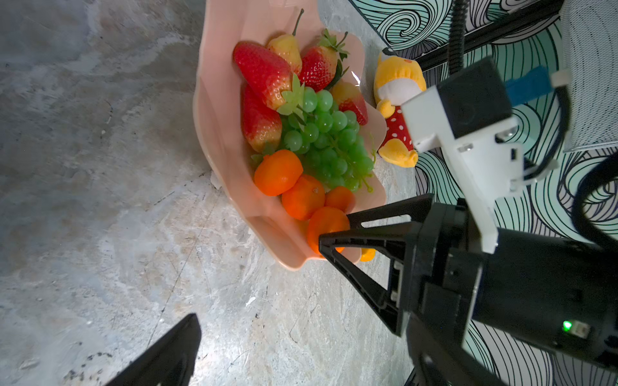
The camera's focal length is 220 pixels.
The actual distance between the tangerine at 280,169 and the salmon-pink fruit bowl at 254,20 is close to 12 cm.
For the tangerine at 280,169, the width is 3 cm.
Edge to edge, the strawberry at 265,68 spans 3 cm.
From one end to the other, the strawberry at 265,68 is roughly 5 cm.
